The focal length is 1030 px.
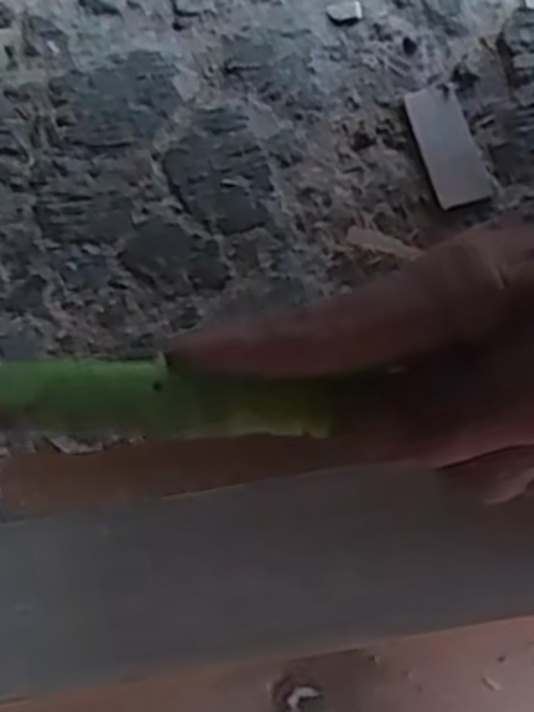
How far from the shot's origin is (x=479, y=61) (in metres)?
0.586

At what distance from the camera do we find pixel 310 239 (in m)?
0.555

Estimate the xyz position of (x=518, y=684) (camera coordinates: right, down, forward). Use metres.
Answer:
(0.103, 0.134, 0.416)

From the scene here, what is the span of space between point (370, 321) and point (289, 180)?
31.0 cm

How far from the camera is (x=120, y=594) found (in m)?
0.408

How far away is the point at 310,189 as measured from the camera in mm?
564

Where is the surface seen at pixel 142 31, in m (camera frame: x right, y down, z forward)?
(-0.071, -0.187, 0.599)

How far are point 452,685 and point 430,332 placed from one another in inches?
8.38

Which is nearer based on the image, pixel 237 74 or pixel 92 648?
pixel 92 648

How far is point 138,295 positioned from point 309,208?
103 mm

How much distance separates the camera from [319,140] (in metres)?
0.574

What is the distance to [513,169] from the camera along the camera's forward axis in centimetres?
55.8

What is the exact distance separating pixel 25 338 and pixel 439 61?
279 millimetres

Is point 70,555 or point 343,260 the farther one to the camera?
point 343,260

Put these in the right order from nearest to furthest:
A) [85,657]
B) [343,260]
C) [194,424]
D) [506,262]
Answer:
[506,262] < [194,424] < [85,657] < [343,260]

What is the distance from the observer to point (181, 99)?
0.581 m

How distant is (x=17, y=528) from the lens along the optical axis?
1.352ft

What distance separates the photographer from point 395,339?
26.7 cm

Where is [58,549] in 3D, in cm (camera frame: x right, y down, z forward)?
(-8.3, 7.7, 41.2)

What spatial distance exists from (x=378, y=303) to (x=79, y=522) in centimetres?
19.7

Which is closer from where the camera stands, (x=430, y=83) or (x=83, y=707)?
(x=83, y=707)

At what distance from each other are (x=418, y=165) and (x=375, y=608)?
268 millimetres

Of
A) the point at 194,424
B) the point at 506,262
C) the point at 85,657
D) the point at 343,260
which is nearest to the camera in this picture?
the point at 506,262
